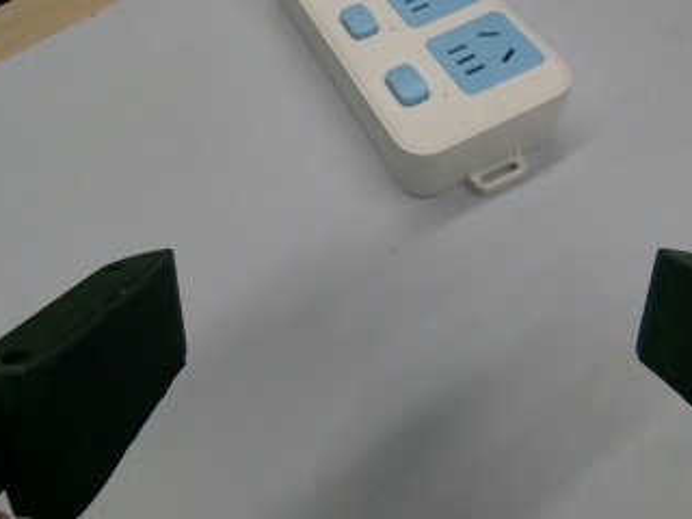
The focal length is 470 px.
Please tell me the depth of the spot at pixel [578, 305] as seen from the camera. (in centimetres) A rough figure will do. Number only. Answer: 16
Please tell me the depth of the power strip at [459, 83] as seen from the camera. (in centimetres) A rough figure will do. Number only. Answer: 17
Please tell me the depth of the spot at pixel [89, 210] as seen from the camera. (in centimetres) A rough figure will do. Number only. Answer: 21
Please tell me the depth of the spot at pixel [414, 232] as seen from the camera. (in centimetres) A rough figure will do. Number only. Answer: 18
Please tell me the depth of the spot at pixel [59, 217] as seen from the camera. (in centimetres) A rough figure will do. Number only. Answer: 22
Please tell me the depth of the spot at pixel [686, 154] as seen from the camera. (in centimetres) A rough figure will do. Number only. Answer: 17
